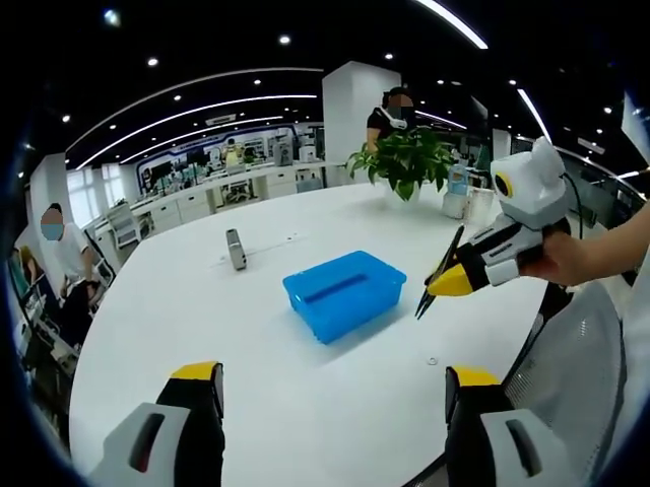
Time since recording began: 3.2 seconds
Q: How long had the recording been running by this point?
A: 3.2 seconds
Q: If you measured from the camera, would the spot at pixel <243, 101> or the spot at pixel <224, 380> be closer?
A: the spot at pixel <224, 380>
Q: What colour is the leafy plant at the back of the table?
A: Green
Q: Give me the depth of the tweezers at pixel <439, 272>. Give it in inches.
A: 8.1 inches
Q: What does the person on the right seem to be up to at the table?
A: They seem to be using a hand-held device with tweezer-like tips to pick up a small item from the table.
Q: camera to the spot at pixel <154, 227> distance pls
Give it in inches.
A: 70.3 inches
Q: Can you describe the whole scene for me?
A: A large white table stands in an open office with a dark ceiling and bright strip lights. On it are a blue plastic container, a small grey object and a leafy plant, while a hand on the right holds a white, black and yellow device. People and desks can be seen in the background.
